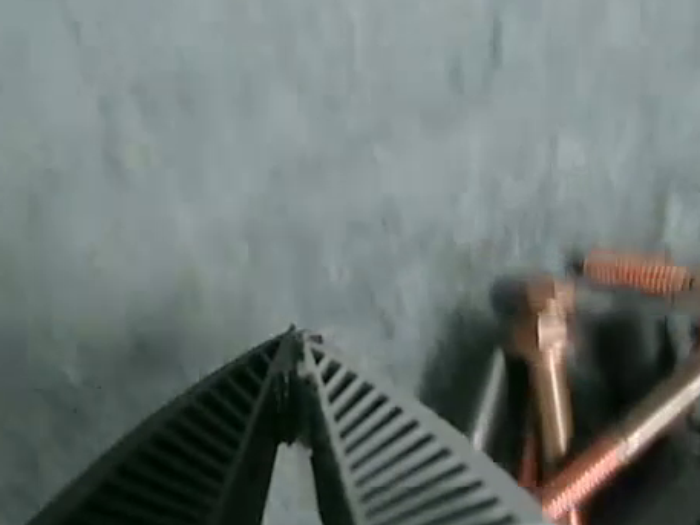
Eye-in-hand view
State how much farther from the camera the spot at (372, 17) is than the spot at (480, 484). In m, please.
0.182
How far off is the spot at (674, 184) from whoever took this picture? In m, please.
0.222
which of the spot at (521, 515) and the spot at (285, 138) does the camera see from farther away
spot at (285, 138)
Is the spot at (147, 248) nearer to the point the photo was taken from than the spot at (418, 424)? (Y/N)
N
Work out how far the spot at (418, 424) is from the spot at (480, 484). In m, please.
0.014
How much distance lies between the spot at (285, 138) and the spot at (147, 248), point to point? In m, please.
0.064
